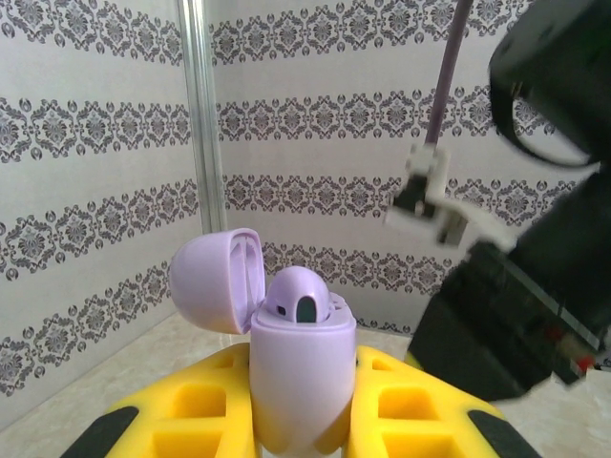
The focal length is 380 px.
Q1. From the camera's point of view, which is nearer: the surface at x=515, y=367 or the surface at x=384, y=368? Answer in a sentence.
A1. Measured from the camera, the closer of the surface at x=515, y=367 and the surface at x=384, y=368 is the surface at x=384, y=368.

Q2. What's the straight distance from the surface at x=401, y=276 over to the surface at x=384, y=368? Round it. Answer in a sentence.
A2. The 3D distance between the surface at x=401, y=276 and the surface at x=384, y=368 comes to 60 centimetres.

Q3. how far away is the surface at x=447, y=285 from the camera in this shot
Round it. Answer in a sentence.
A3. The distance from the camera to the surface at x=447, y=285 is 19 centimetres.

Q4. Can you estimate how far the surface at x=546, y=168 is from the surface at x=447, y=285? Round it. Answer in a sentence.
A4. From the surface at x=447, y=285 to the surface at x=546, y=168 it is 45 centimetres.

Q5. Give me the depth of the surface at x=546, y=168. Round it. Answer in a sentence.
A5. From the viewpoint of this photo, the surface at x=546, y=168 is 53 centimetres away.

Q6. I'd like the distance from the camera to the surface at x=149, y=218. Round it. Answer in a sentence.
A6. The camera is separated from the surface at x=149, y=218 by 63 centimetres.

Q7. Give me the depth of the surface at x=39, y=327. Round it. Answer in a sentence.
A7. The picture puts the surface at x=39, y=327 at a depth of 47 centimetres.

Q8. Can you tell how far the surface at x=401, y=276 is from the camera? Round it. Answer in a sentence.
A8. From the lens, the surface at x=401, y=276 is about 65 centimetres away.

